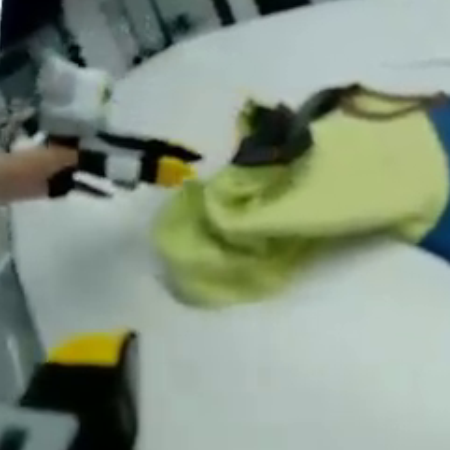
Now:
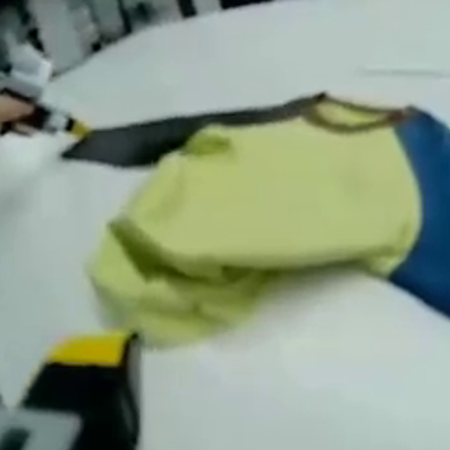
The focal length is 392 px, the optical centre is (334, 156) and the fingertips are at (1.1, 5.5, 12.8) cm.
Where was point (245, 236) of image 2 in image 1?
[288, 209]
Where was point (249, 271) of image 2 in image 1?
[292, 240]
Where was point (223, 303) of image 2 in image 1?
[266, 270]
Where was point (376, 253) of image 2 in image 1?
[408, 221]
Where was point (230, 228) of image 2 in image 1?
[273, 201]
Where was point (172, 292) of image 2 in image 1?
[221, 258]
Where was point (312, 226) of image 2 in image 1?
[348, 199]
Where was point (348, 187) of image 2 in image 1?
[381, 166]
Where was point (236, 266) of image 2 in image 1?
[279, 236]
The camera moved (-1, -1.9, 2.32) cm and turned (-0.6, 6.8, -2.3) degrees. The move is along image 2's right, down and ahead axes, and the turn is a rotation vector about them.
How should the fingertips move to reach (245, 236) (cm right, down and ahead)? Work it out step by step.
Same point in image 1: (288, 209)
Lens distortion: small
Without the rotation = (288, 209) rotated by (0.6, -6.8, 2.3) degrees = (238, 203)
Shift in y = 203 - 236 = -33 px
Pixels from centre = 203 - 156 = 47 px
Depth = (focal length × move down - pixels from centre × move ahead) / shift = (392 × (-1.9) - 47 × 2.32) / (-33) = (-744.8 - 109.04) / (-33) = -853.84 / (-33) = 25.9 cm
Right of the camera ≈ -6.1 cm
Down from the camera ≈ 5.5 cm
Offset = (right, down, depth) - fingertips = (-6.1, 5.5, 25.9) - (1.1, 5.5, 12.8) = (-7.2, 0.0, 13.1) cm
Between the fingers? no
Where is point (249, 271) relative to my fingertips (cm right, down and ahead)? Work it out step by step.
Same point in image 1: (292, 240)
Lens distortion: too large to triangulate
Estimated depth ≈ 25.2 cm
Right of the camera ≈ -5.8 cm
Down from the camera ≈ 7.8 cm
Offset = (right, down, depth) - fingertips = (-5.8, 7.8, 25.2) - (1.1, 5.5, 12.8) = (-6.9, 2.3, 12.4) cm
Between the fingers? no
